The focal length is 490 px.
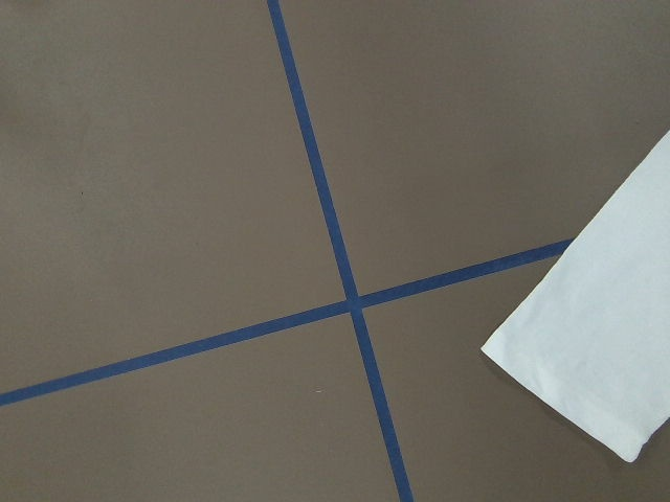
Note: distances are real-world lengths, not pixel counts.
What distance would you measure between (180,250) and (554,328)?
0.310 meters

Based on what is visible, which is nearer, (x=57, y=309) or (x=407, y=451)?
(x=407, y=451)

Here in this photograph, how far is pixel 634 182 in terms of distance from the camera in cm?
38.2

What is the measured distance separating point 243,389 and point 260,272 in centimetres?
9.6

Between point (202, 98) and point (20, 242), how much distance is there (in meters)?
0.208

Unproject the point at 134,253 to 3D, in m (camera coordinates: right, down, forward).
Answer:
(-0.174, 0.000, 0.422)

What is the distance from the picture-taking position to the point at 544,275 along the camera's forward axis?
38.2 cm

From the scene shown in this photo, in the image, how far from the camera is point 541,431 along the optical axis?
367 millimetres

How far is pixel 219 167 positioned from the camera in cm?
42.3

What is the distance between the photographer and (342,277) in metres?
0.399

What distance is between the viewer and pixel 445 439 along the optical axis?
375mm

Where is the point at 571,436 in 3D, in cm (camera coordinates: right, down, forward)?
(17.7, 13.7, 36.5)

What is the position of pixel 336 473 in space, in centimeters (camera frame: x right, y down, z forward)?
(0.1, 17.2, 38.1)

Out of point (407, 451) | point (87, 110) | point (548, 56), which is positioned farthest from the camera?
point (87, 110)

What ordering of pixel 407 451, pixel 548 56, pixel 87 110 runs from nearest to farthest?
1. pixel 407 451
2. pixel 548 56
3. pixel 87 110

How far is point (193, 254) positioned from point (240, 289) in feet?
0.169

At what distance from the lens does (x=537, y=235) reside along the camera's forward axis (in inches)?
15.20

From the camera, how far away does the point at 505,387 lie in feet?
1.228

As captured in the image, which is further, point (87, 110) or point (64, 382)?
point (87, 110)

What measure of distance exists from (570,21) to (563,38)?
0.016 m

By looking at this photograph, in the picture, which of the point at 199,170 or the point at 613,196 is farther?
the point at 199,170

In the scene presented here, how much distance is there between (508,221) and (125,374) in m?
0.341

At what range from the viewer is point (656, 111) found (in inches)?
15.23
